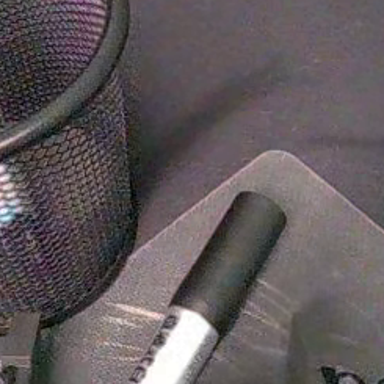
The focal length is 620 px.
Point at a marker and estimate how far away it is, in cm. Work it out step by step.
Location: (193, 317)
Edge pixels: (162, 323), (212, 351)
Apparent size = √((212 - 162)² + (351 - 323)²) = 57 px
Actual size ≈ 1.7 cm
Depth = focal length · actual size / apparent size = 620 · 1.7 / 57 = 18.5 cm
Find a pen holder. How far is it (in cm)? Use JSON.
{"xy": [32, 229], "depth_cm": 14.9}
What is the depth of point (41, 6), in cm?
17.9
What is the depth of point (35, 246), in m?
0.155
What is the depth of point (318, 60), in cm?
25.8
